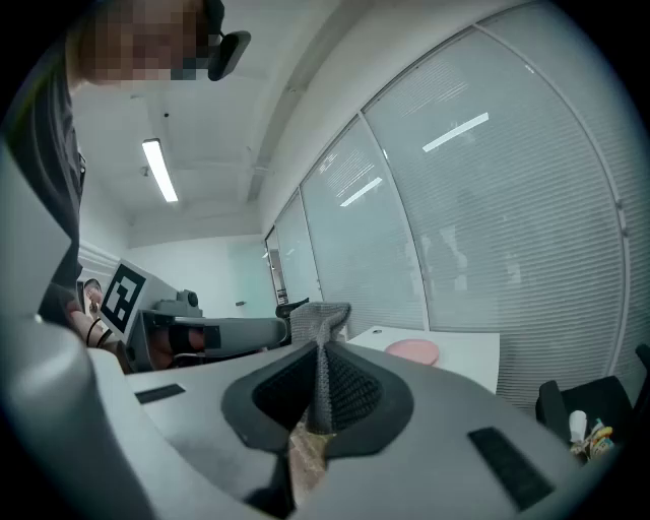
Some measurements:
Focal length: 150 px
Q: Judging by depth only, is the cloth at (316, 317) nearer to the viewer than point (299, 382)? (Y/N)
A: N.
